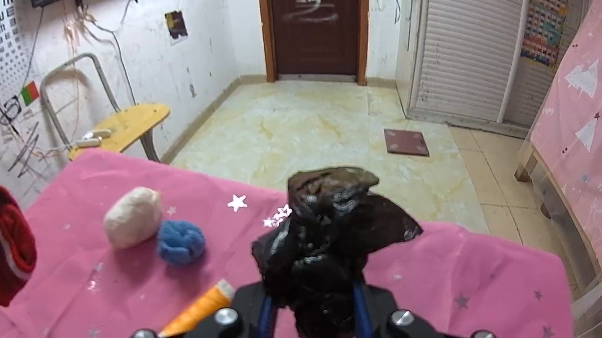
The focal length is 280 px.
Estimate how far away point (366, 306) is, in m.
0.087
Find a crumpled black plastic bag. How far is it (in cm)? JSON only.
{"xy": [331, 250], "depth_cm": 9.9}
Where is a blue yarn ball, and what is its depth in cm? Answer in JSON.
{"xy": [180, 241], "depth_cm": 15.8}
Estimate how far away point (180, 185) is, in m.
0.232
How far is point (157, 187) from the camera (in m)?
0.232
